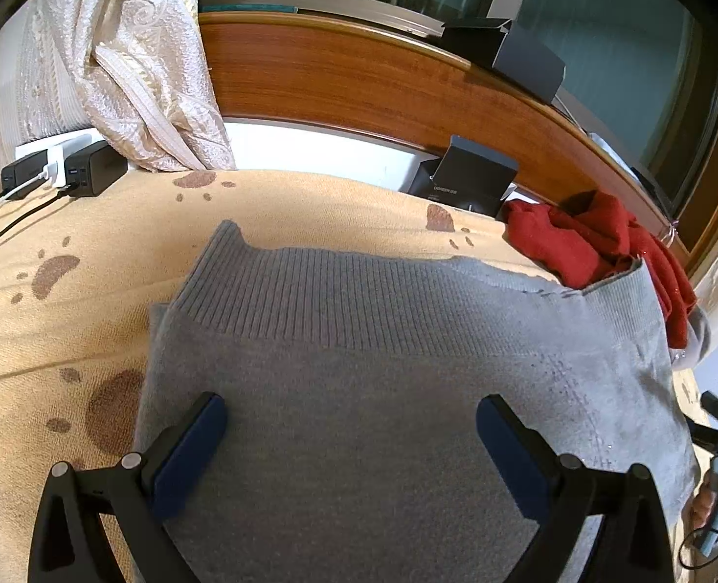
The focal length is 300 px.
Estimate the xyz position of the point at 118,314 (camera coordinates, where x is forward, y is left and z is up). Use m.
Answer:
(0.123, 0.129, -0.011)

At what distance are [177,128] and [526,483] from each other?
0.32 metres

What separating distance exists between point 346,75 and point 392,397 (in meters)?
0.26

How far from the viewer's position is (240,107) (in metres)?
0.23

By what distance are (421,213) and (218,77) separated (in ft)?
0.78

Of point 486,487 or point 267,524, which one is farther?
point 486,487

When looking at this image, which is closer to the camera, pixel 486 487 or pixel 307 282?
pixel 486 487

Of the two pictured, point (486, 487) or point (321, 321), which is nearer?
point (486, 487)

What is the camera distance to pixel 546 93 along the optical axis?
213 mm

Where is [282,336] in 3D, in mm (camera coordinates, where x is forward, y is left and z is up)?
(130, 34, -20)

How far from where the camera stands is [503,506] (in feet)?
0.31

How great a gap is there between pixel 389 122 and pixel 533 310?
21.7 centimetres

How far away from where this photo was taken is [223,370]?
11.0 cm

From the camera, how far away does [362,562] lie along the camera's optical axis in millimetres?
72

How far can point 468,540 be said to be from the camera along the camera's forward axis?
3.25 inches

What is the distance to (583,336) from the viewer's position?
210mm

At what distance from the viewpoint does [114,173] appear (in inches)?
7.93

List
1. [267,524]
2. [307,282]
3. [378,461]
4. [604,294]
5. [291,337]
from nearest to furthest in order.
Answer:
[267,524]
[378,461]
[291,337]
[307,282]
[604,294]

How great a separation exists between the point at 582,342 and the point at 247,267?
264 millimetres

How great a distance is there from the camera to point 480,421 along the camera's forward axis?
98mm

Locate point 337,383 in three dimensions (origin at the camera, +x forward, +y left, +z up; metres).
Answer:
(0.122, 0.009, -0.039)

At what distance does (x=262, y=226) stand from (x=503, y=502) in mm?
221

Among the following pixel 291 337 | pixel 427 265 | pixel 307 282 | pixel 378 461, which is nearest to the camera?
pixel 378 461
